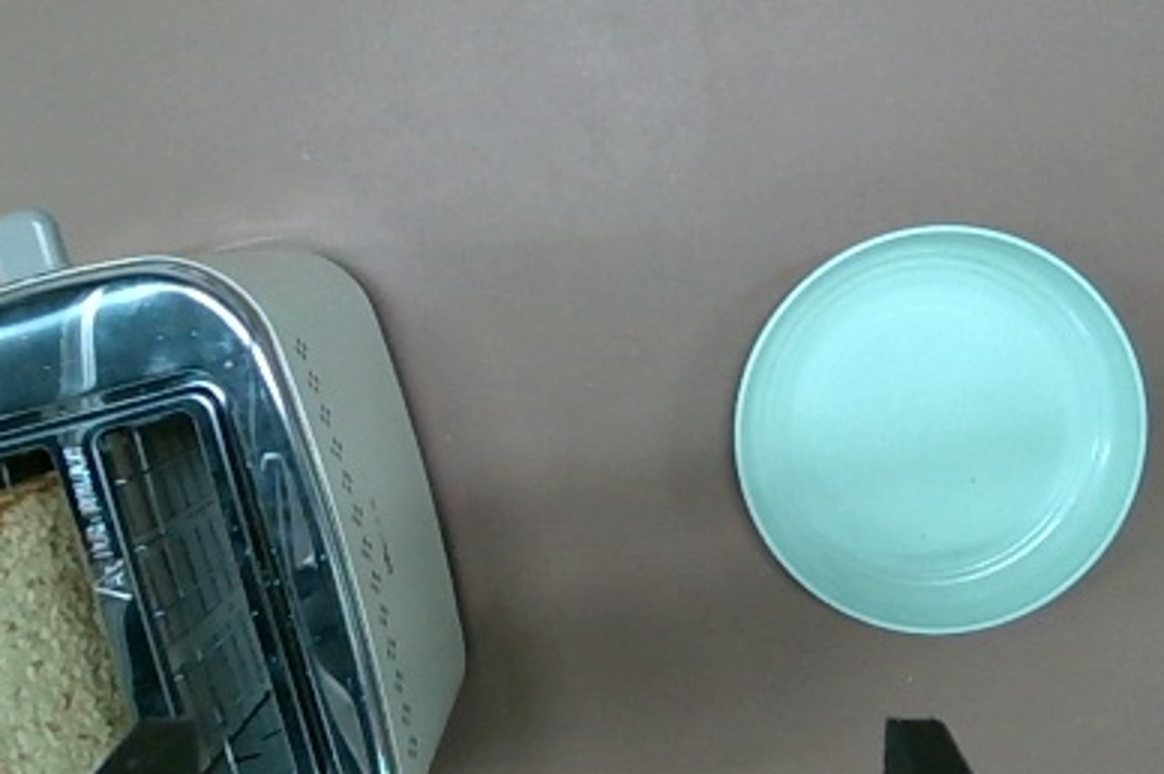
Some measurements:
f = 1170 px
Ignore everything else; how wide is the blue plate seen at x=940, y=409?
a: 41.7 cm
b: 19.8 cm
b: 19.8 cm

Which has the lower depth value, the blue plate seen at x=940, y=409 or the bread slice?
a: the bread slice
b: the blue plate
a: the bread slice

how far away is the toaster from the camera in this shot
a: 81.0 cm
b: 19.5 cm
c: 39.7 cm
d: 9.6 cm
c: 39.7 cm

